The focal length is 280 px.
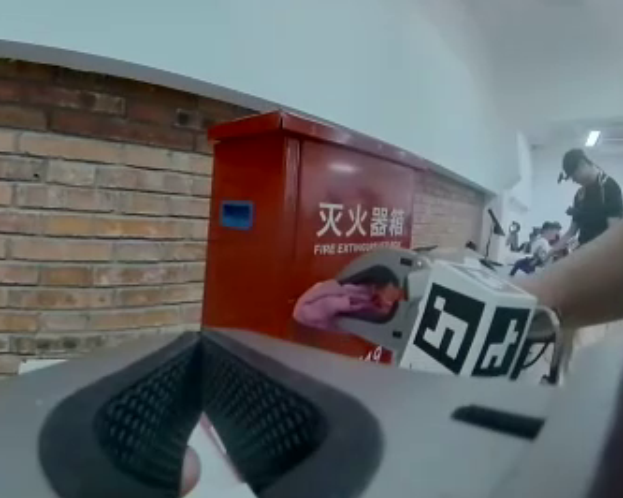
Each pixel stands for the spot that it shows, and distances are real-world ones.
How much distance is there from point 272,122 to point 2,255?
618 millimetres

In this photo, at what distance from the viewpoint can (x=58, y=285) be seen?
0.468 meters

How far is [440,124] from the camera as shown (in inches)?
59.68

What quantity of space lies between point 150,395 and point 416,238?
1781mm

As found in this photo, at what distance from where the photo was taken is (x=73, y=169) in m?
0.442

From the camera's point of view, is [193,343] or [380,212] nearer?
[193,343]

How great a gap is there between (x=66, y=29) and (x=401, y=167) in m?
0.657

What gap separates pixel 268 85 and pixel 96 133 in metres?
0.444

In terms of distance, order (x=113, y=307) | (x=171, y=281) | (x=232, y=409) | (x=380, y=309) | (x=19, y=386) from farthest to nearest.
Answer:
(x=171, y=281), (x=113, y=307), (x=380, y=309), (x=232, y=409), (x=19, y=386)

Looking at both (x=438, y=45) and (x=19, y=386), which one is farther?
(x=438, y=45)

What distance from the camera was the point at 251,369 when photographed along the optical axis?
9.0 centimetres

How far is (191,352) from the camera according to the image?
10.0 cm

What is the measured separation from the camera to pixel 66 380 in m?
0.058

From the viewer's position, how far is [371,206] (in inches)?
17.40

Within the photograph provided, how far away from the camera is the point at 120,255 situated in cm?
56.5

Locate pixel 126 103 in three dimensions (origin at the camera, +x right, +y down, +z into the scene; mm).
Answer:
(-411, -335, 495)

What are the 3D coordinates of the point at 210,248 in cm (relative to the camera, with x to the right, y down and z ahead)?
(-16.0, 0.2, 44.1)

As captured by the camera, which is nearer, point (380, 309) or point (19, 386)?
point (19, 386)

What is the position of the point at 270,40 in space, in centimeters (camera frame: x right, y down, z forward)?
(-6.8, -53.5, 61.4)

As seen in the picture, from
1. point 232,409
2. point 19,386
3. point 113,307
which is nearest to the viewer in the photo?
point 19,386

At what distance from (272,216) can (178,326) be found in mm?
557

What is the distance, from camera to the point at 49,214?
42.3cm

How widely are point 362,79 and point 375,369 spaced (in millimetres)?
1049
